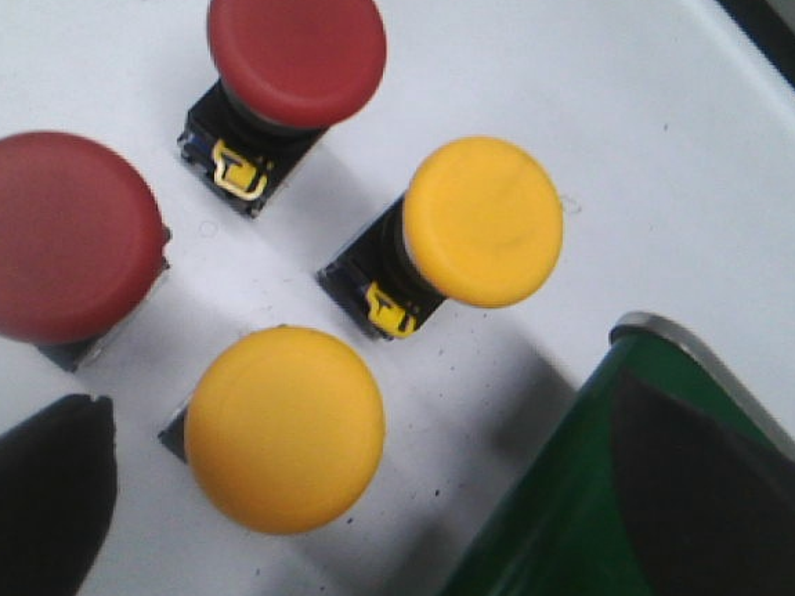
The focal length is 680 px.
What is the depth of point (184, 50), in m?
0.212
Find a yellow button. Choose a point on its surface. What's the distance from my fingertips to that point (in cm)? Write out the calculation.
Where the fingertips would meet: at (359, 476), depth ≈ 11.6 cm
Yellow button: at (285, 421), depth ≈ 12.8 cm
Ahead = object depth - fingertip depth = 12.8 - 11.6 = 1.2 cm
Right of the fingertips ≈ -1.4 cm
Down from the fingertips ≈ -0.7 cm
Distance = √(ahead² + right² + down²) = √(1.2² + (-1.4)² + (-0.7)²) = 2.0 cm
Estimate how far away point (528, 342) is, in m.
0.232
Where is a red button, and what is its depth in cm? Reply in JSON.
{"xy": [49, 241], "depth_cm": 12.1}
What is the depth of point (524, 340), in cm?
23.2
